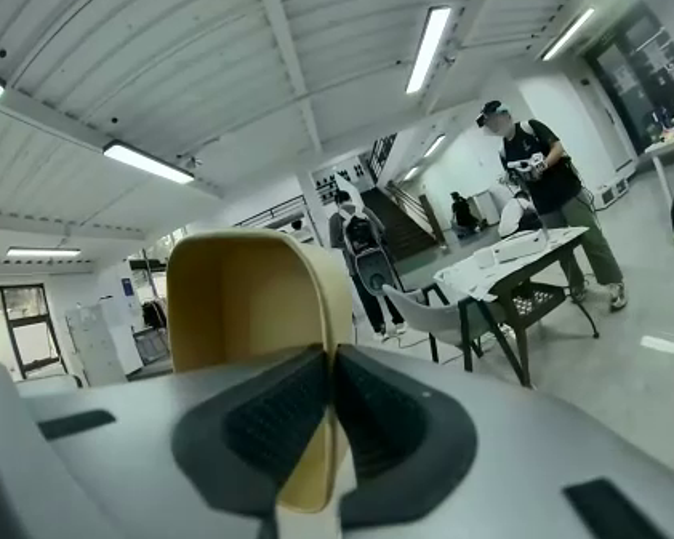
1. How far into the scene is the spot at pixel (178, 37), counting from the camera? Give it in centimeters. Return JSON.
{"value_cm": 107.4}
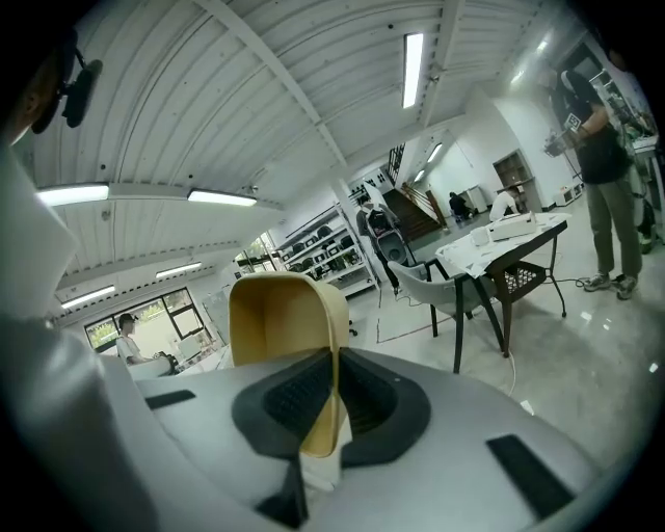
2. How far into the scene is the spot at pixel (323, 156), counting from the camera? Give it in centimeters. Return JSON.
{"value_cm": 279.7}
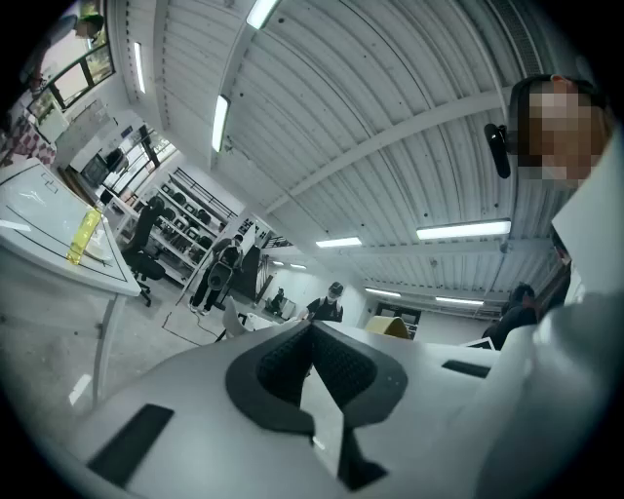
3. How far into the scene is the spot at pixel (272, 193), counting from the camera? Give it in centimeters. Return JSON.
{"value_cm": 340.0}
